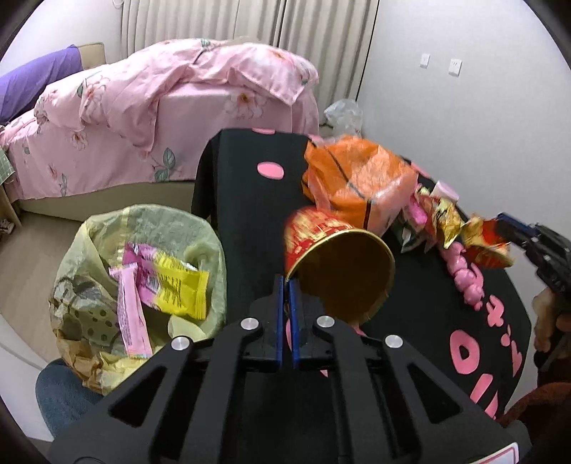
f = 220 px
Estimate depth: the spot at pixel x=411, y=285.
about 206 mm
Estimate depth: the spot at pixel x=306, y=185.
about 277 mm
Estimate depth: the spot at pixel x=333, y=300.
about 144 mm
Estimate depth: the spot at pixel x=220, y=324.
about 157 mm
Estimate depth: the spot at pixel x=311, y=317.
about 82 mm
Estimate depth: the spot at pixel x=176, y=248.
about 221 mm
